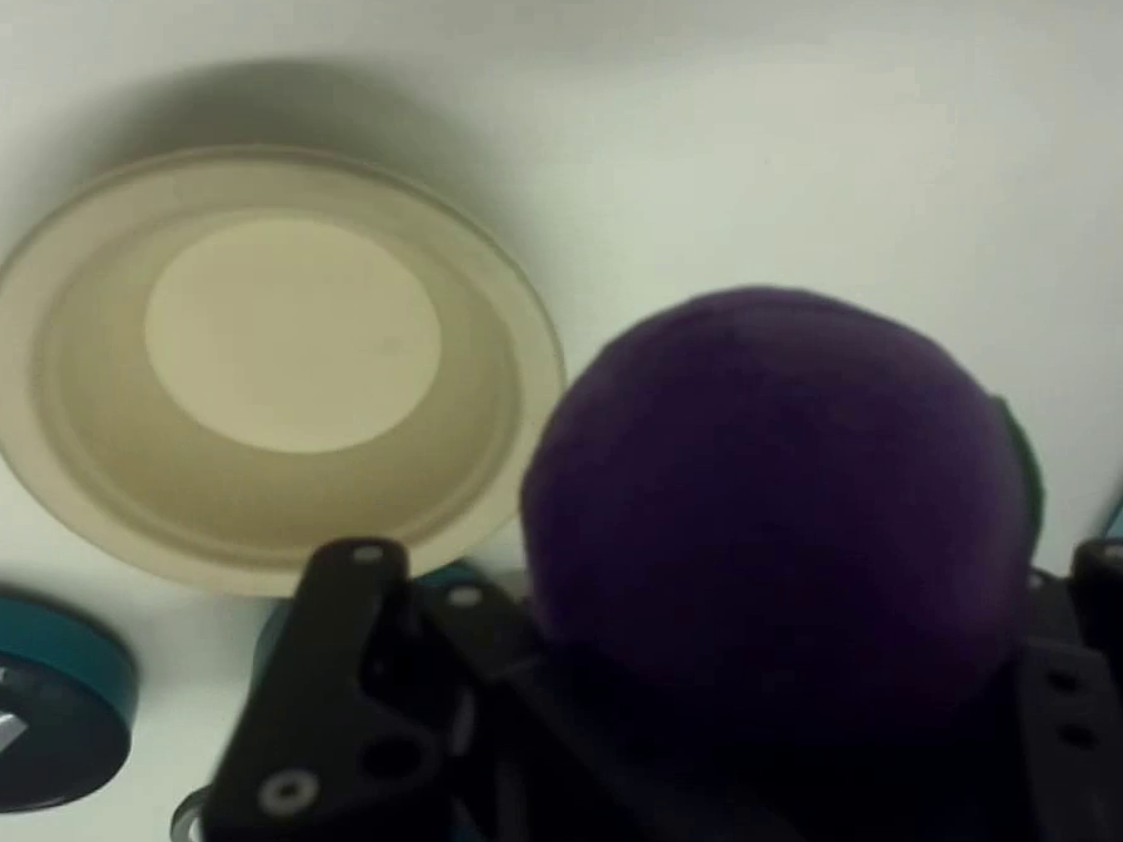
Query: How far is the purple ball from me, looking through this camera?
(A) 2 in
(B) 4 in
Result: B
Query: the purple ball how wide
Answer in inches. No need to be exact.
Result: 2 in
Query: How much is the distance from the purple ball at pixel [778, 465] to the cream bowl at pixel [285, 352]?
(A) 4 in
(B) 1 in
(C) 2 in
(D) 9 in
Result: D
